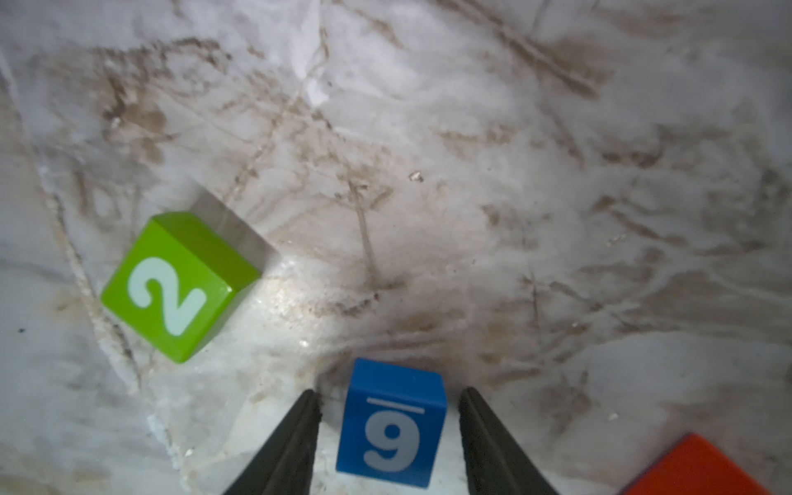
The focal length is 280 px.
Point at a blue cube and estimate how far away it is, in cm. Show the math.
Location: (394, 409)
Endpoints: (344, 413), (440, 432)
Apparent size = sqrt((440 - 344)^2 + (432 - 413)^2) = 98 px
True size ≈ 2.9 cm
Depth = focal length * true size / apparent size = 280 * 2.9 / 98 = 8.3 cm
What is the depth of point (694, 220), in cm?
8.4
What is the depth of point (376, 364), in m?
0.092
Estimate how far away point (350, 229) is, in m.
0.088
